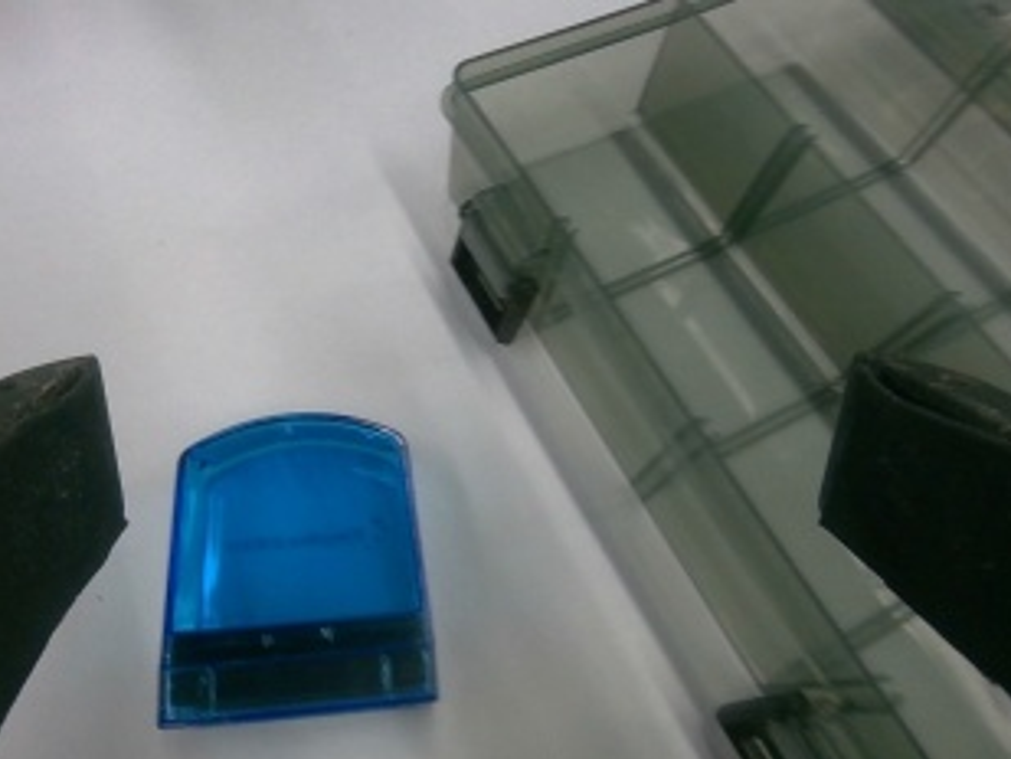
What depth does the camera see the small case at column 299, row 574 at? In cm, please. 13.5
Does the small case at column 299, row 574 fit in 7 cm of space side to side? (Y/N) Y.
